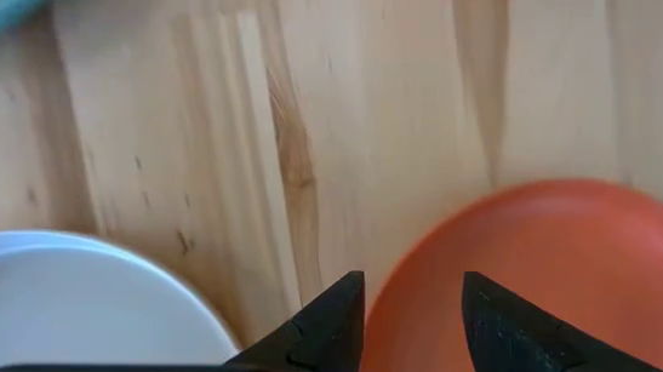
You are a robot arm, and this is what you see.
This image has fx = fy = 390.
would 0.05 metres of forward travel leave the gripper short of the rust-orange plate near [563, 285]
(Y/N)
Y.
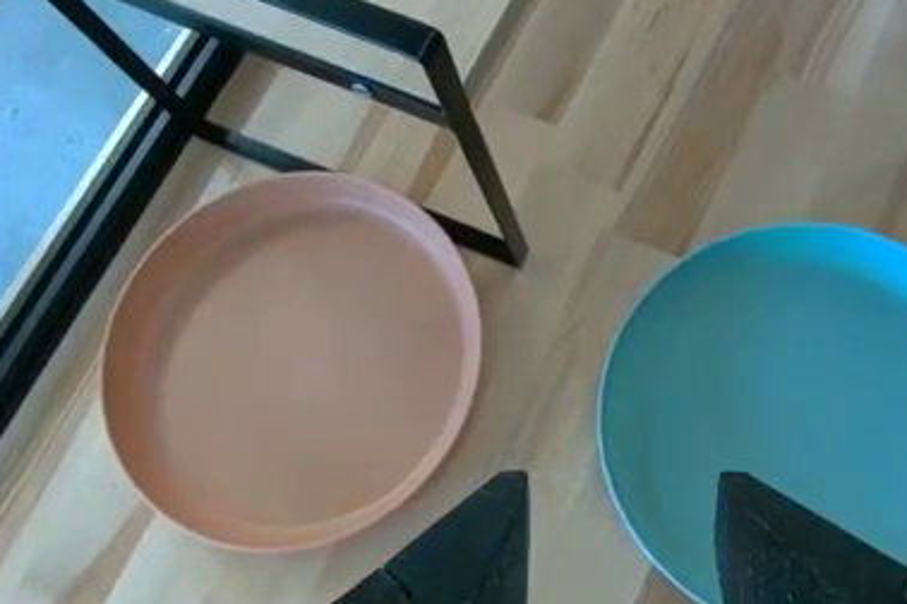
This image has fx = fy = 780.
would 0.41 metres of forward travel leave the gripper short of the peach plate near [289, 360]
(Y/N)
N.
